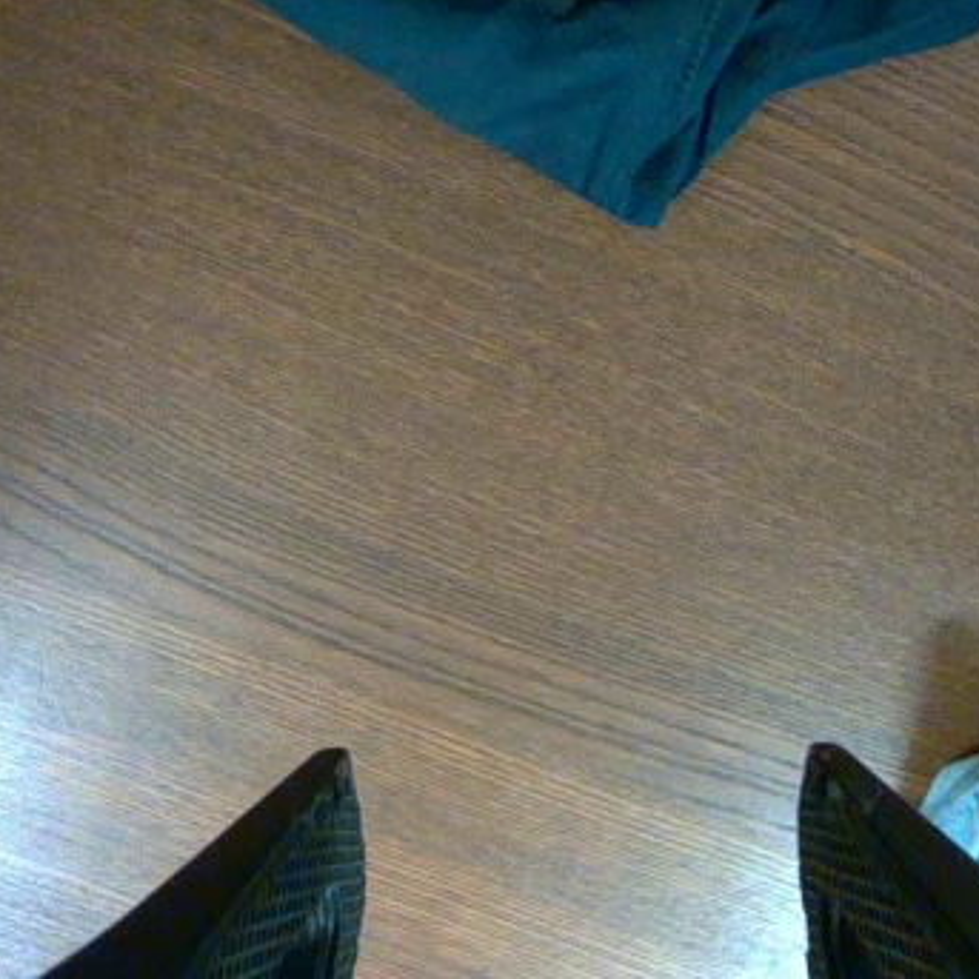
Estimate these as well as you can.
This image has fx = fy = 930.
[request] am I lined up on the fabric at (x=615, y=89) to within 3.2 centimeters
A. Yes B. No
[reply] B
